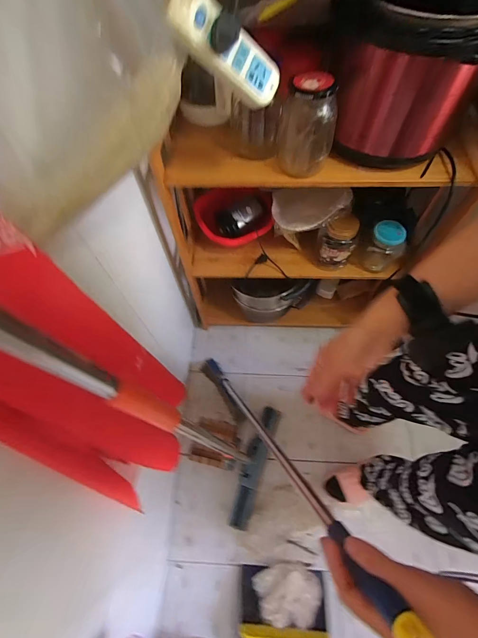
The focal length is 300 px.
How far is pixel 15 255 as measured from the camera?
0.877 feet

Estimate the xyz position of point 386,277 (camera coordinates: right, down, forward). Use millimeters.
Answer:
(431, -121, 884)

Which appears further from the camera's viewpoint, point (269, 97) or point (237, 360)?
point (237, 360)

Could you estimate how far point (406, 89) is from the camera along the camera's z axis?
0.54 m

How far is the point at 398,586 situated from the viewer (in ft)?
0.85

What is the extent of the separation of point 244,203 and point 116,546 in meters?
0.88

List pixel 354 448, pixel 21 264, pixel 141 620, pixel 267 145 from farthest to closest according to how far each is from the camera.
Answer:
pixel 354 448 → pixel 141 620 → pixel 267 145 → pixel 21 264

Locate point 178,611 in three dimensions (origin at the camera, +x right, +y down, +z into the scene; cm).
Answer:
(-17.5, 83.7, 86.9)

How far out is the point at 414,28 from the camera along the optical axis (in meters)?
0.42

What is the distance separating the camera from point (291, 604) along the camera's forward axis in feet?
2.68

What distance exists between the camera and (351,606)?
0.27 meters

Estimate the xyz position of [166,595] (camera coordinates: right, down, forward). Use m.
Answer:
(-0.210, 0.800, 0.880)

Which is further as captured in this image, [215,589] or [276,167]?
[215,589]

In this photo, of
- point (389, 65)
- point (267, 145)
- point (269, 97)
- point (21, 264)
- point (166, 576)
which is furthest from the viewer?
point (166, 576)

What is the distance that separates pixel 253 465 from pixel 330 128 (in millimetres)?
859

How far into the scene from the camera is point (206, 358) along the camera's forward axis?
1.20 metres

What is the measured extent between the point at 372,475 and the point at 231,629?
0.59 meters

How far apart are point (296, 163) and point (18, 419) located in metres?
0.58

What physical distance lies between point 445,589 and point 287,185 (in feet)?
2.04

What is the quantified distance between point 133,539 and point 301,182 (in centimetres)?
86.7

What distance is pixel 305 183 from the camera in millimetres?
611

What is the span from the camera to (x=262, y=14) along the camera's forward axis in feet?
1.58

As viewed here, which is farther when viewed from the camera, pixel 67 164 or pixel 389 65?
pixel 389 65
